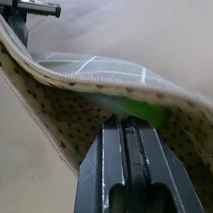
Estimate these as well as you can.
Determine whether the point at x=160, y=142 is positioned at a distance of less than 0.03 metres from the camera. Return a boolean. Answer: false
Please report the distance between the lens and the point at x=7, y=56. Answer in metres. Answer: 0.108
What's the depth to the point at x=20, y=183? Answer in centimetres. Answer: 20.3
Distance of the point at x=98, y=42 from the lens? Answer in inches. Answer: 10.6
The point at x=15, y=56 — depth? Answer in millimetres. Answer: 102
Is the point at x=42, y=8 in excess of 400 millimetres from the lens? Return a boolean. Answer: false
